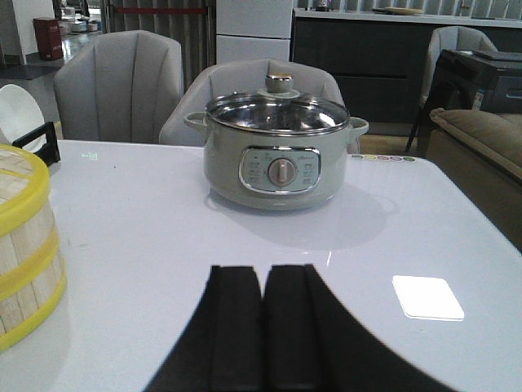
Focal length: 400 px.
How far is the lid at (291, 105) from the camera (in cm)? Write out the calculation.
True span ≈ 22.6 cm
Edge pixels: (213, 100), (346, 109)
Apparent span = √((346 − 213)² + (109 − 100)²) = 133 px
Distance = focal length × true span / apparent span = 400 × 22.6 / 133 = 68.0 cm
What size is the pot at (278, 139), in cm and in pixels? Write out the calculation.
True span ≈ 25.1 cm
Edge pixels: (207, 178), (348, 114)
Apparent span = √((348 − 207)² + (178 − 114)²) = 155 px
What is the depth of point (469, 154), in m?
1.401
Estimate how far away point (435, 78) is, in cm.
215.3
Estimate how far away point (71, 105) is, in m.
1.450
